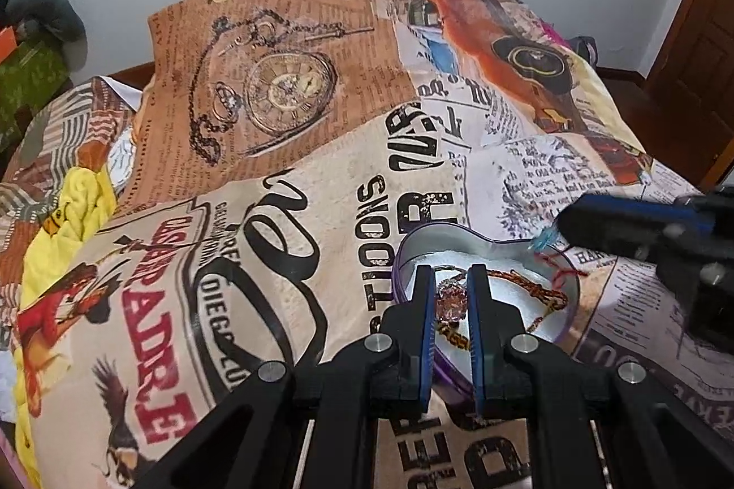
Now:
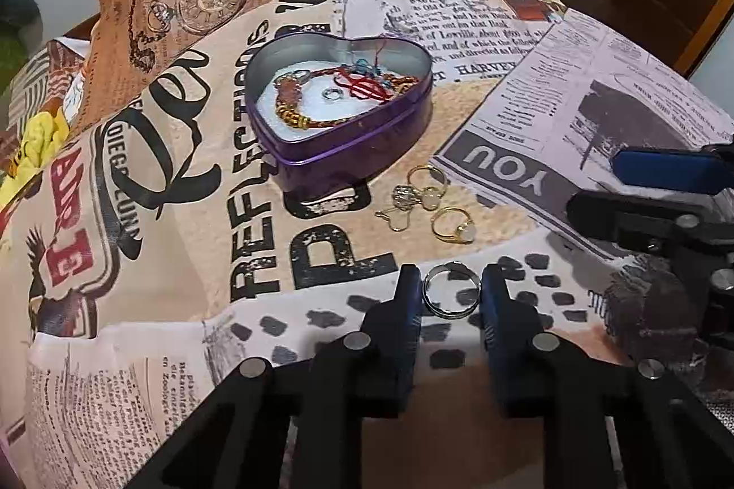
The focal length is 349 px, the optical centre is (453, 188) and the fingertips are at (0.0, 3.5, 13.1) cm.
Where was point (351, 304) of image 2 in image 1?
out of view
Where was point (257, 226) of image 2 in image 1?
[429, 441]
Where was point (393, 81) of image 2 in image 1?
[542, 292]
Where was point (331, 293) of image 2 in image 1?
out of view
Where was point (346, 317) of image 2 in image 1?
out of view
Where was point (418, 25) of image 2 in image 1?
[535, 198]
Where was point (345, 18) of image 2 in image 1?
[466, 186]
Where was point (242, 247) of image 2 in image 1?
[417, 459]
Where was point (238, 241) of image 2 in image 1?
[409, 452]
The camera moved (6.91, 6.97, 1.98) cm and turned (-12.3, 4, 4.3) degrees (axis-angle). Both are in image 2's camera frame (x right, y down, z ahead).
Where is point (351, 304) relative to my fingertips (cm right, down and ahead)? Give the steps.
Same point in image 1: out of view, so can't triangulate
Estimated depth ≈ 11.5 cm
Right of the camera ≈ -3.6 cm
Down from the camera ≈ 4.1 cm
From the fingertips = (right, down, depth) − fingertips = (-3.6, 4.1, 11.5) − (0.0, 3.5, 13.1) = (-3.6, 0.6, -1.6) cm
Would closing now pinch that exact spot? maybe
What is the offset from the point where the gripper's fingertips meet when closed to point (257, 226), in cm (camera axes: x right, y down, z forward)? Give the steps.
Same point in image 1: (429, 441)
Lens distortion: too large to triangulate
Estimated depth ≈ 12.9 cm
Right of the camera ≈ -8.2 cm
Down from the camera ≈ 1.6 cm
From the fingertips = (right, down, depth) − fingertips = (-8.2, 1.6, 12.9) − (0.0, 3.5, 13.1) = (-8.2, -1.9, -0.2) cm
Would closing now pinch that exact spot? no
